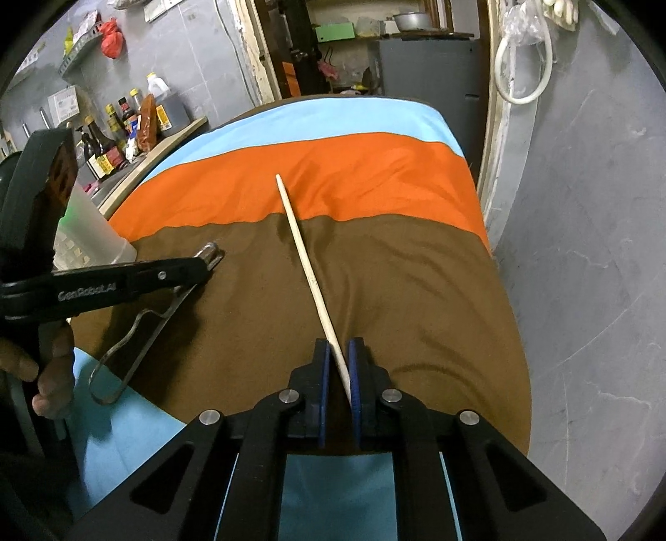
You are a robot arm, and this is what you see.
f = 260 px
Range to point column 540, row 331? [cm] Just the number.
60.4
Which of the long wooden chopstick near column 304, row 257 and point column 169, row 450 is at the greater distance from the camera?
long wooden chopstick near column 304, row 257
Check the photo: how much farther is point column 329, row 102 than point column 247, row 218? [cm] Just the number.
13.9
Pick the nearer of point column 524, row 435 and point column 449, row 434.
point column 449, row 434
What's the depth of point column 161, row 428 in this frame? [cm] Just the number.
10.7
